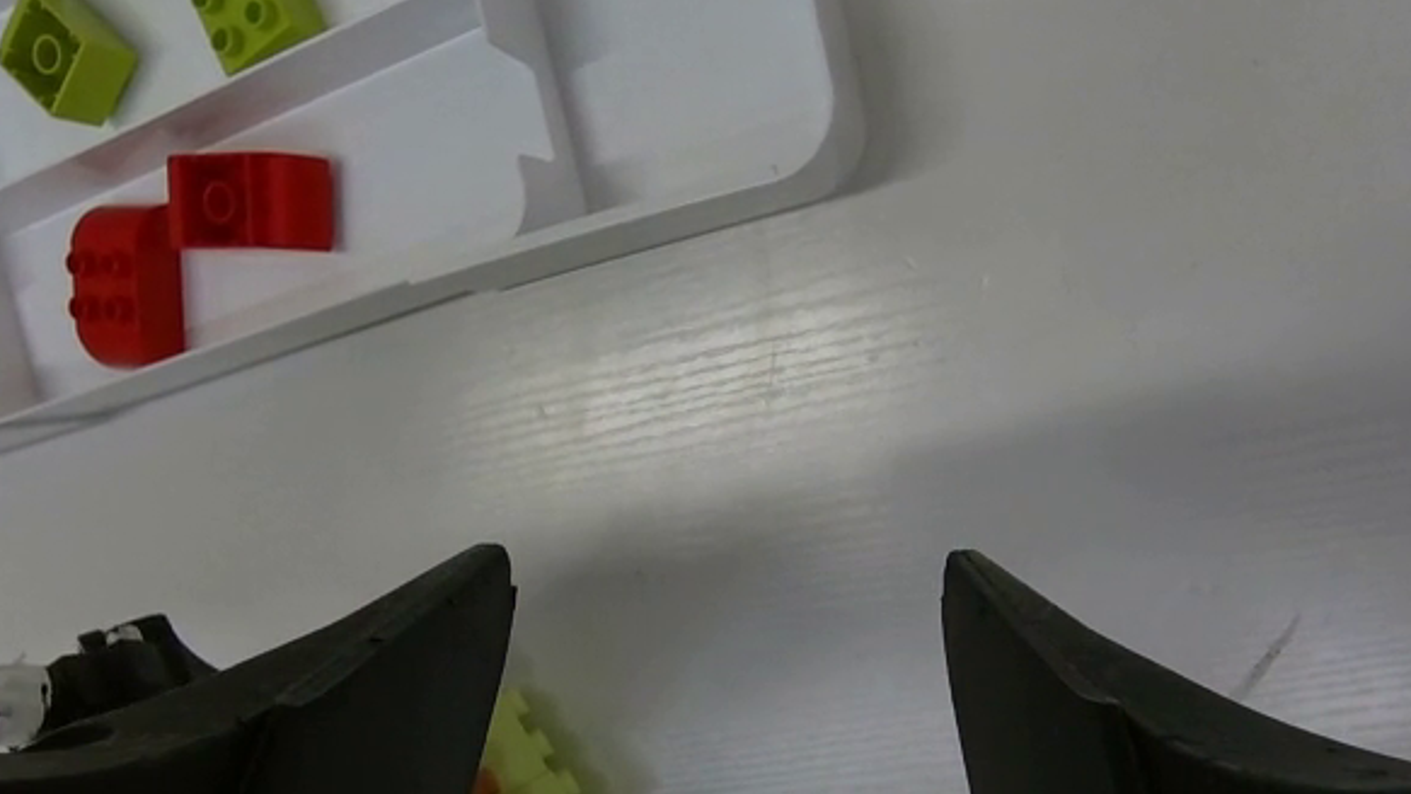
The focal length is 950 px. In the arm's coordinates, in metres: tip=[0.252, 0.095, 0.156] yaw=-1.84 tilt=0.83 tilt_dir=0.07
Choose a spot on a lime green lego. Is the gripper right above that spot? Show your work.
Lime green lego: at (56, 49)
Spot straight below the gripper: (905, 467)
Offset right in the image ≈ -0.303 m
Offset up in the image ≈ 0.143 m
Image right, in the arm's axes = (cos(yaw), sin(yaw)) = (cos(-1.84), sin(-1.84)) = (-0.266, -0.964)
Image up, in the arm's axes = (-sin(yaw), cos(yaw)) = (0.964, -0.266)
Move = offset right · image right + offset up · image up = -0.303 · (-0.266, -0.964) + 0.143 · (0.964, -0.266) = (0.218, 0.254) m
Goal = tip + move = (0.252, 0.095) + (0.218, 0.254) = (0.470, 0.349) m
Distance to move = √(0.218² + 0.254²) = 0.335 m
Lined up (within 0.02 m)? 0.335 ≥ 0.02, so no
